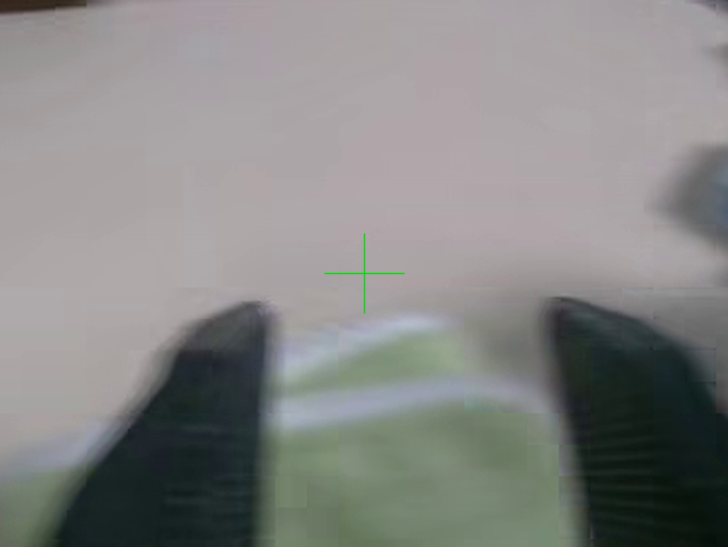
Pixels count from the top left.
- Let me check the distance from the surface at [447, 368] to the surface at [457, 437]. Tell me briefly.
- About 2.9 cm apart.
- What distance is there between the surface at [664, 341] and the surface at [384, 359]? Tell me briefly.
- Best guess: 17.9 cm.
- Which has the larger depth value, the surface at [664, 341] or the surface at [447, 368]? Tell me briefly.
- That's the surface at [447, 368].
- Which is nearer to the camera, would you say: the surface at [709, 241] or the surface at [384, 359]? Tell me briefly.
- The surface at [384, 359] is closest.
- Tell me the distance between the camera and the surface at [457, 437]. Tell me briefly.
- About 24.4 cm from the camera.
